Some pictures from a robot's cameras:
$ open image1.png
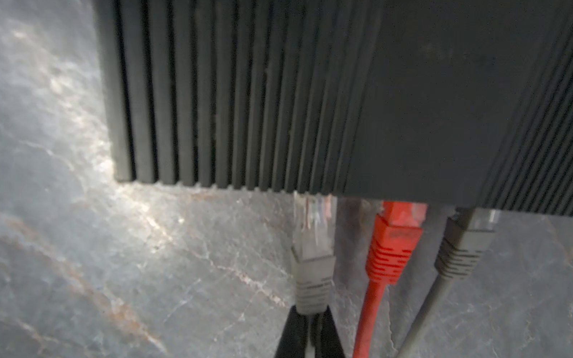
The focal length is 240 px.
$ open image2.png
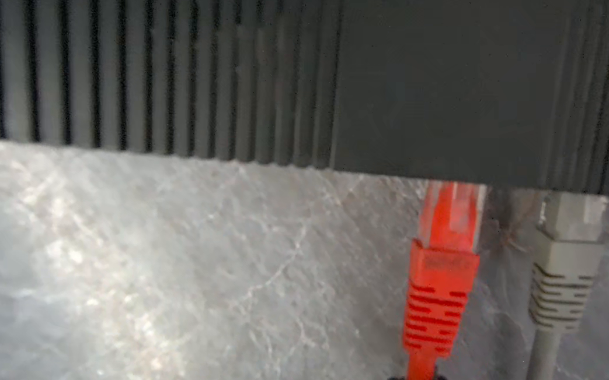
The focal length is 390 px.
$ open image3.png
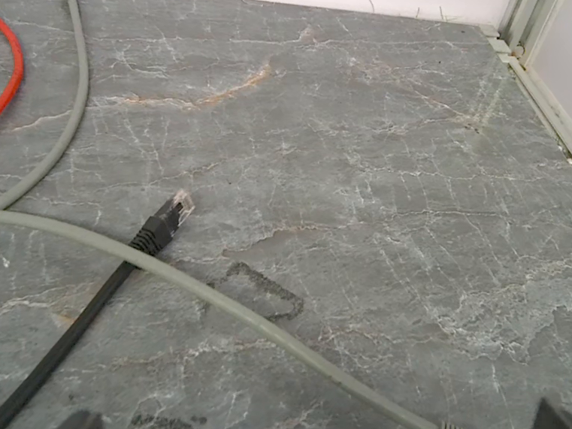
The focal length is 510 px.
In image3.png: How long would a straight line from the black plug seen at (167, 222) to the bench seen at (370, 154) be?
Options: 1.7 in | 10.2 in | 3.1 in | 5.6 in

5.6 in

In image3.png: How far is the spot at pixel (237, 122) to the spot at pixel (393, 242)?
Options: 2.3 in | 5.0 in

5.0 in

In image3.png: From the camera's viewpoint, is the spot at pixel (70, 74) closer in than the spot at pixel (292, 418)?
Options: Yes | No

No

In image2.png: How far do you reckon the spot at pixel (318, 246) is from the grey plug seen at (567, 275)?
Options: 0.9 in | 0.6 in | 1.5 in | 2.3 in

2.3 in

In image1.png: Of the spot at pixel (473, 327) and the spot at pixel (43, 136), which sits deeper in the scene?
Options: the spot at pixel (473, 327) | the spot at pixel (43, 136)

the spot at pixel (473, 327)

